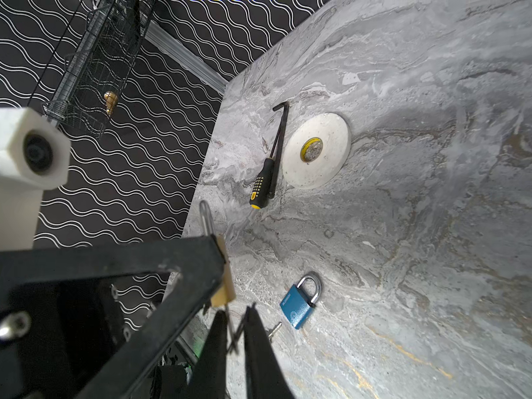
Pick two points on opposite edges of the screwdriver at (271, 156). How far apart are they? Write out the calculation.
Physical span: about 22.1 cm
Edges: (259, 208), (285, 101)
Span in the image = sqrt((285 - 259)^2 + (208 - 101)^2) = 110 px
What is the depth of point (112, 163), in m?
0.622
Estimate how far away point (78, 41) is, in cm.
57.9
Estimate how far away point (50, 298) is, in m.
0.078
